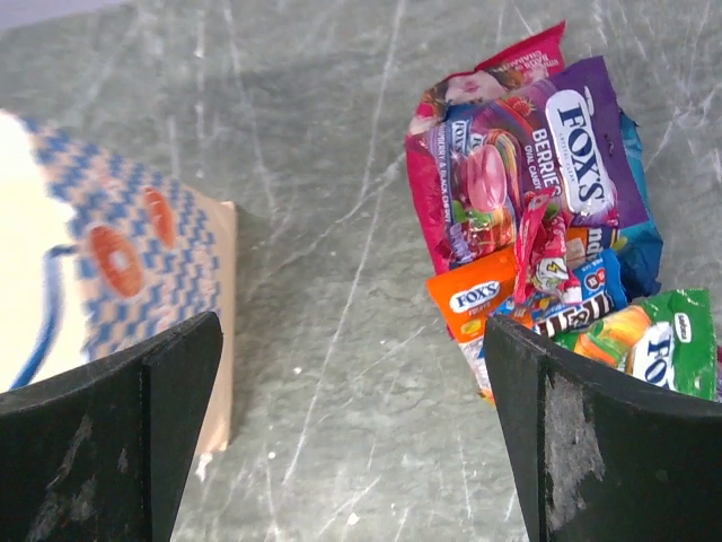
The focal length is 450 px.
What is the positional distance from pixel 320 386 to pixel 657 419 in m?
0.432

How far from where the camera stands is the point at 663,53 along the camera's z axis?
1.422ft

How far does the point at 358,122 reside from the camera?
0.492 meters

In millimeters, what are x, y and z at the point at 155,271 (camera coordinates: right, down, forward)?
(-144, 2, 297)

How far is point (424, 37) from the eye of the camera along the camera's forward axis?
1.596ft

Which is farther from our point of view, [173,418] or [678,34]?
[678,34]

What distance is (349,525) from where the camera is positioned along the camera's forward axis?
449mm

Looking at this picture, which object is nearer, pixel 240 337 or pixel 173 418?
pixel 173 418

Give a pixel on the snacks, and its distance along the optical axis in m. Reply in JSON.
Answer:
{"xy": [543, 197], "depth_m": 0.336}

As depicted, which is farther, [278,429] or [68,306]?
[278,429]

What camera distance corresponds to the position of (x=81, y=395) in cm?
7.9

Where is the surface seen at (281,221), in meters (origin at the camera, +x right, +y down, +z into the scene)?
(-0.099, -0.052, 0.499)

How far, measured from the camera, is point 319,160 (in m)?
0.497

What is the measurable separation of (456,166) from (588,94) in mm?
117

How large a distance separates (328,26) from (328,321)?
33.9cm

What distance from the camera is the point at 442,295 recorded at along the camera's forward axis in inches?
14.27

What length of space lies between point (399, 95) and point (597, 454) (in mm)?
466

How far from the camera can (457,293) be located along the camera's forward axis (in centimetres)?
36.3
